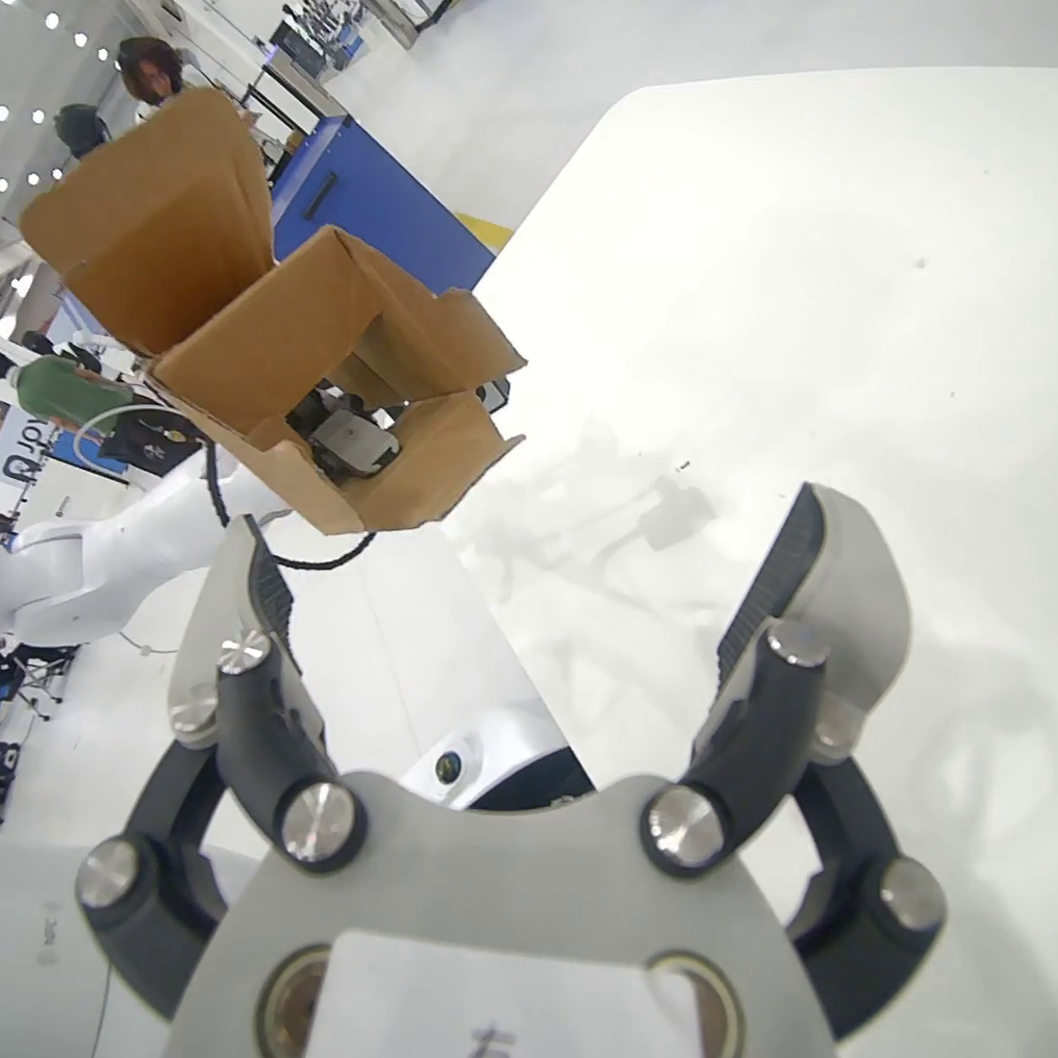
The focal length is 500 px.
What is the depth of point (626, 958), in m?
0.05
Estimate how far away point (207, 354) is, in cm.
15.7
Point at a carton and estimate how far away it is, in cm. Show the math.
Pixel: (160, 235)
Opposite edges: (92, 153), (475, 481)
Apparent size = √((475 - 92)² + (481 - 153)²) = 504 px
Physical size ≈ 15.4 cm
Distance = focal length × physical size / apparent size = 500 × 15.4 / 504 = 15.3 cm
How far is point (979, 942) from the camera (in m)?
0.20
